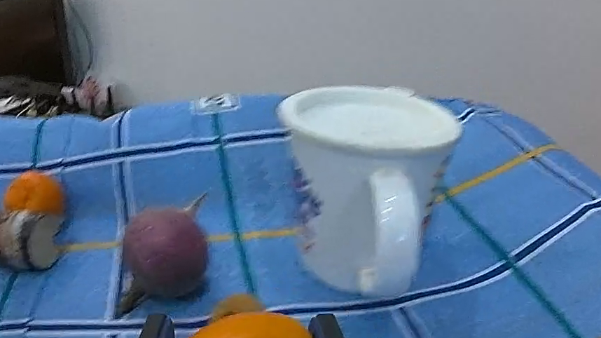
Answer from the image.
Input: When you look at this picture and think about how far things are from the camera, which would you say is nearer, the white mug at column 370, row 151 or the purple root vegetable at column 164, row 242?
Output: The white mug.
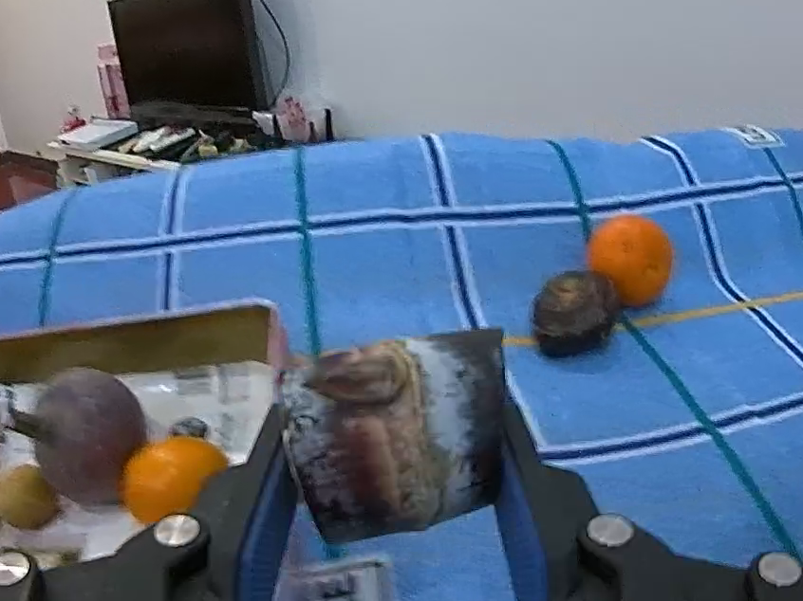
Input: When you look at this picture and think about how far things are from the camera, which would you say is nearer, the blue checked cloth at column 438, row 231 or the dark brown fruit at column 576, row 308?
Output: The dark brown fruit.
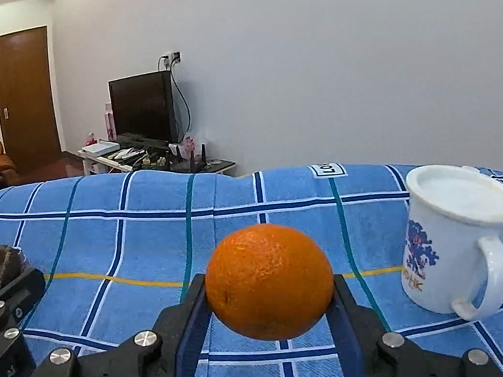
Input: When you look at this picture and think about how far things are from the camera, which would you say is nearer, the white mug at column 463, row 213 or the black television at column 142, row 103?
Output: The white mug.
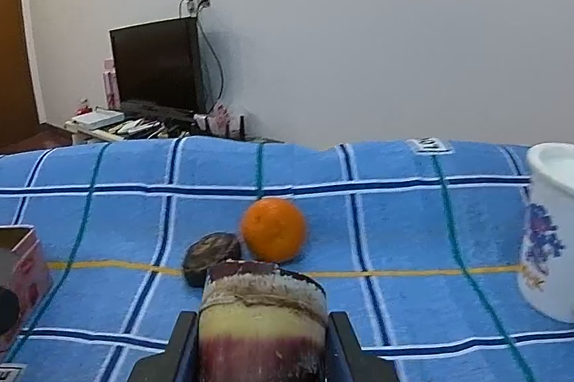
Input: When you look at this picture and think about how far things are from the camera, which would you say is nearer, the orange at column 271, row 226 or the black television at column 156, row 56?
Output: The orange.
